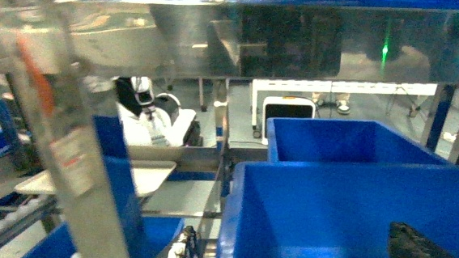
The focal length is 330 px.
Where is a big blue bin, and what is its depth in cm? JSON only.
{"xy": [380, 143], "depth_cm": 95.1}
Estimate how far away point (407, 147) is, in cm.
79.5
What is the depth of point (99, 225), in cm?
23.1
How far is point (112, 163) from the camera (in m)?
0.215
